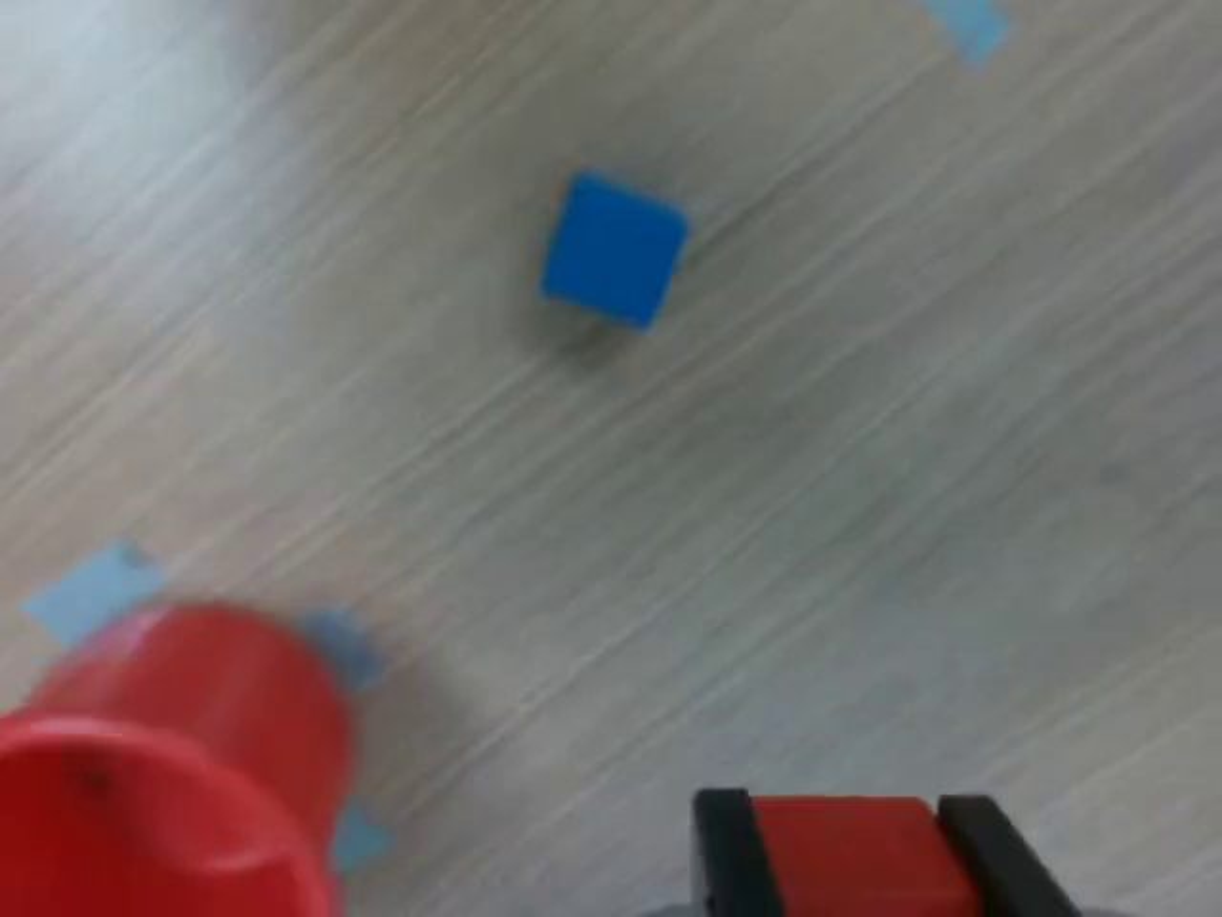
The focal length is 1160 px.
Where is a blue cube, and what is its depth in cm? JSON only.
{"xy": [617, 247], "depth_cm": 24.8}
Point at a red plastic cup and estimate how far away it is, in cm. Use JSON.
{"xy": [176, 759], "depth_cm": 22.7}
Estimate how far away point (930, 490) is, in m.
0.29
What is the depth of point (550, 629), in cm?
30.5
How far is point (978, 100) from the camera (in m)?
0.27
